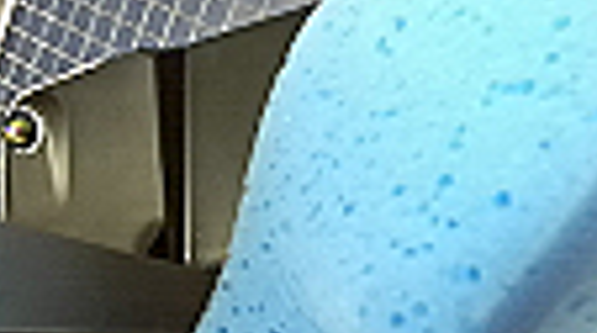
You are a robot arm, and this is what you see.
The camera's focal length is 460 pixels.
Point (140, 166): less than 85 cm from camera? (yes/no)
Yes

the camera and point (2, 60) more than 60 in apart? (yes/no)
No

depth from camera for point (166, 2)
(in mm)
824

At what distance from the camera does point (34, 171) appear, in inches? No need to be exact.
21

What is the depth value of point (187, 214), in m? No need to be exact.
0.48

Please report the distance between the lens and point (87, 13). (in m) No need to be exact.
0.89

